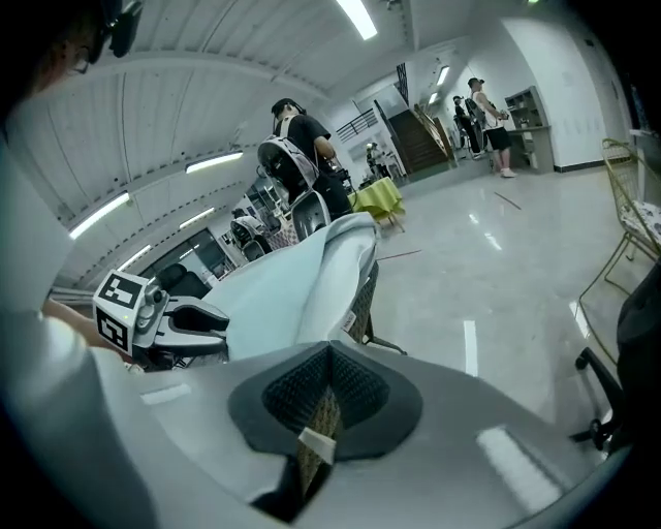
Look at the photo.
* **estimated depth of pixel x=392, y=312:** 103.5 centimeters
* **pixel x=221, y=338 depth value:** 18.2 centimeters
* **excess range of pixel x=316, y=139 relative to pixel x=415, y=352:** 15.1 centimeters
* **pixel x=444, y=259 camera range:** 114.5 centimeters
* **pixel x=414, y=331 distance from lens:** 82.4 centimeters
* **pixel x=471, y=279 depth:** 84.2 centimeters
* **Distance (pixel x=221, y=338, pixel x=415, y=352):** 89.4 centimeters
